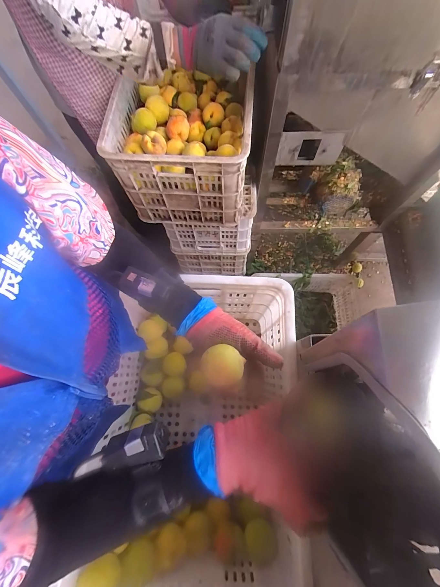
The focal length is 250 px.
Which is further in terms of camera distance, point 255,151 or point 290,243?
point 290,243

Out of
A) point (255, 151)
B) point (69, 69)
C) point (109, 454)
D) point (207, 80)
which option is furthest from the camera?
point (255, 151)

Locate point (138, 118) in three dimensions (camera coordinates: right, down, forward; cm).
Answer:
(-21.3, -45.7, 64.3)

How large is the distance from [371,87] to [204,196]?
471 mm

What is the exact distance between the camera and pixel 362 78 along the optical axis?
56.6cm

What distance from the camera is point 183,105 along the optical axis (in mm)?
725

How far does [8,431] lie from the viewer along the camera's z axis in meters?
0.18

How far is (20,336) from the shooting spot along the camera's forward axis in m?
0.18

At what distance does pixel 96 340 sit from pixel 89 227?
134 mm

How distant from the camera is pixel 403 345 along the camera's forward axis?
0.509 ft

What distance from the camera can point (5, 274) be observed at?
17.9 cm

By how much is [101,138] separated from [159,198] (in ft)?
0.62

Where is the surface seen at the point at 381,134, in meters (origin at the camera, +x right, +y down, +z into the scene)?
(0.471, -0.463, 0.721)

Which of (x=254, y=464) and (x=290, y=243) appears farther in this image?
(x=290, y=243)

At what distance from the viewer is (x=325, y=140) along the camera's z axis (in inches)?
28.51

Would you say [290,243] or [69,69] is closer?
[69,69]

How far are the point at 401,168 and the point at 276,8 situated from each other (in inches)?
23.38

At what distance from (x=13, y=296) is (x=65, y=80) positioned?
0.72 meters

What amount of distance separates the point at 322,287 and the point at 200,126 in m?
0.86

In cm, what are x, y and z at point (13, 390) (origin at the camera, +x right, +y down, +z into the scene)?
(-14.7, 6.9, 17.5)

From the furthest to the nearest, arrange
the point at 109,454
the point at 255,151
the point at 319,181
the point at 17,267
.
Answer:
the point at 319,181 > the point at 255,151 > the point at 109,454 > the point at 17,267

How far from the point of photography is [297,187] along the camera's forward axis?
3.586ft

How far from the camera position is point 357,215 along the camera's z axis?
1156mm
